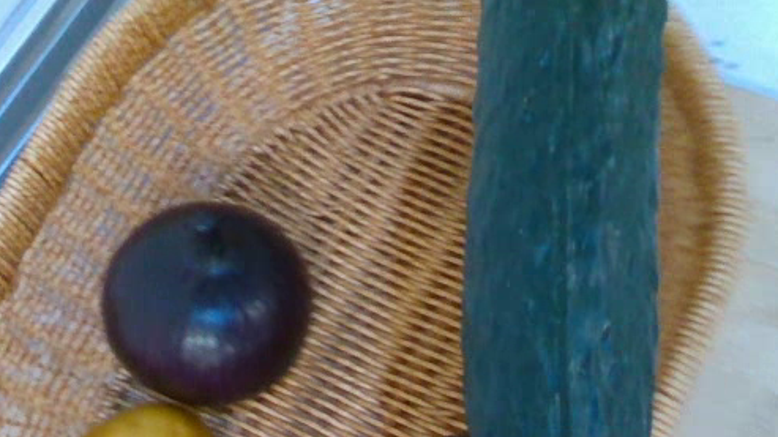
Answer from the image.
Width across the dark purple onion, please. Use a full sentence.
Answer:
In reality, the dark purple onion is 7.7 centimetres wide.
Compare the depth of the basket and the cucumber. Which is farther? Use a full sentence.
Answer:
Looking at the basket and the cucumber, the one further back is the basket.
